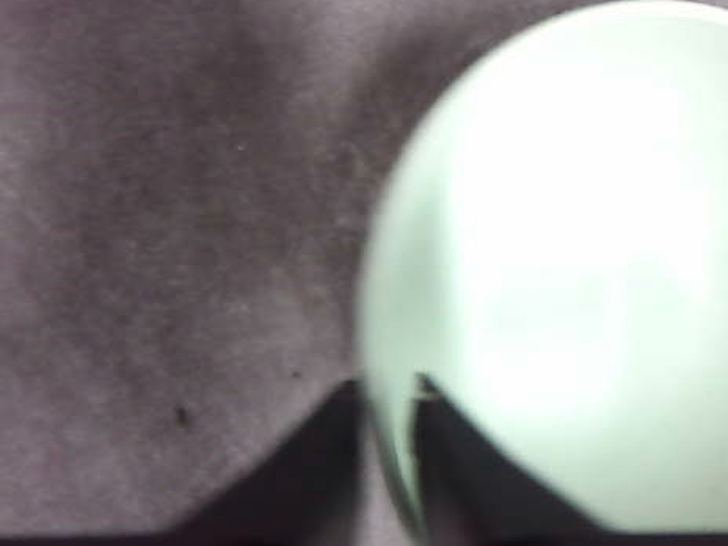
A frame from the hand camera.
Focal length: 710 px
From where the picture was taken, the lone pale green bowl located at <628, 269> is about 18.4 centimetres away.
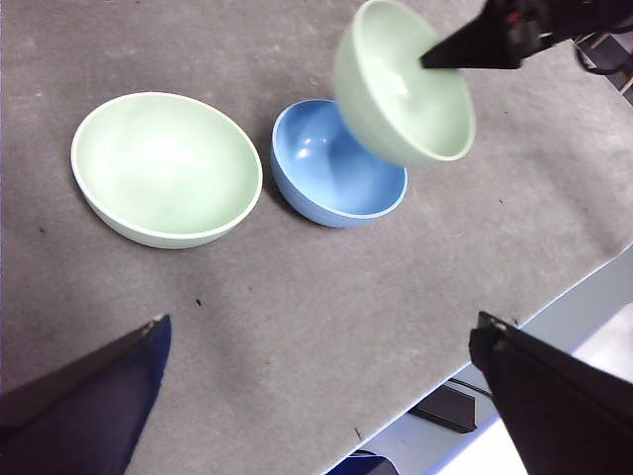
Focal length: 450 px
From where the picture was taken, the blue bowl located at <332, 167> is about 47.1 centimetres away.
